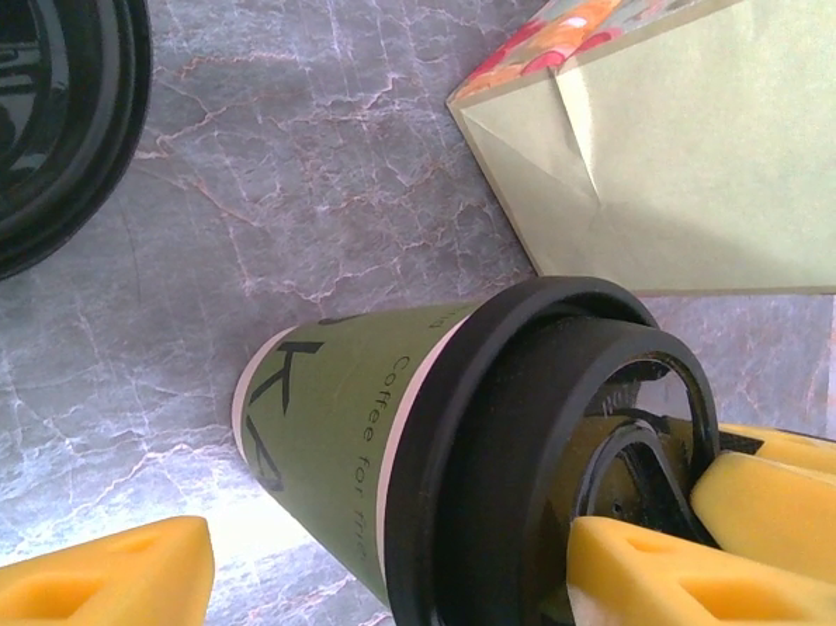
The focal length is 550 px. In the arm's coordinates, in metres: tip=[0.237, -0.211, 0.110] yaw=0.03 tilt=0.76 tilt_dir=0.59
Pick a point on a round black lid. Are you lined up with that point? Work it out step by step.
Round black lid: at (44, 80)
Spot straight below the gripper: (386, 542)
Gap right in the image ≈ -0.041 m
Gap up in the image ≈ 0.083 m
Image right, in the arm's axes = (cos(yaw), sin(yaw)) = (cos(0.03), sin(0.03)) = (1.000, 0.030)
Image up, in the arm's axes = (-sin(yaw), cos(yaw)) = (-0.030, 1.000)
Move = gap right * image right + gap up * image up = -0.041 * (1.000, 0.030) + 0.083 * (-0.030, 1.000) = (-0.043, 0.082) m
Goal = tip + move = (0.237, -0.211) + (-0.043, 0.082) = (0.194, -0.129) m
Length of the move = sqrt((-0.043)^2 + 0.082^2) = 0.093 m
Lined up (within 0.02 m)? 0.093 >= 0.02, so no
